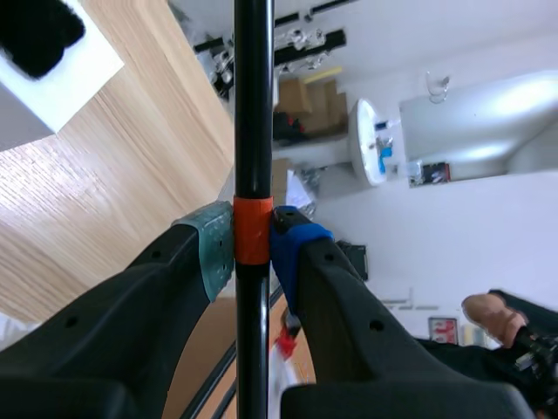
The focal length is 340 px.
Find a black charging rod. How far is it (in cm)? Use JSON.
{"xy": [252, 105], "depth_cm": 9.7}
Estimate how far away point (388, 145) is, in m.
2.311
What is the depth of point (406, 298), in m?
2.176
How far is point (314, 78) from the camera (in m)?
2.154
